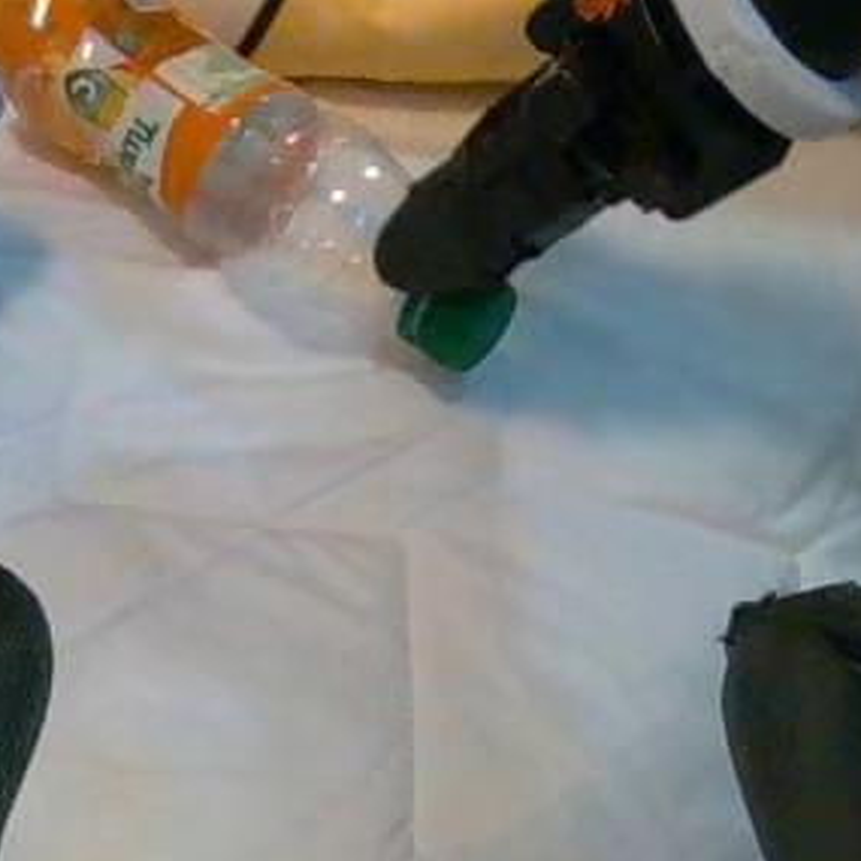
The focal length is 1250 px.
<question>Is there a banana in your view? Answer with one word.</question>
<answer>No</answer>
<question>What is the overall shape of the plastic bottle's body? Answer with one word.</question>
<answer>Cylindrical</answer>
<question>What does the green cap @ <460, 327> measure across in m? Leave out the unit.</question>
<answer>0.028</answer>
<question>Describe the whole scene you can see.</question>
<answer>A clear plastic bottle with an orange label and a green cap lies on its side on a wrinkled, pale quilted surface. A black robotic part reaches in from the upper right and overlaps the bottle near its cap, with a yellowish object behind at the top. Dark gripper tips show at the lower left and lower right edges, and bluish shadows fall across the cloth.</answer>
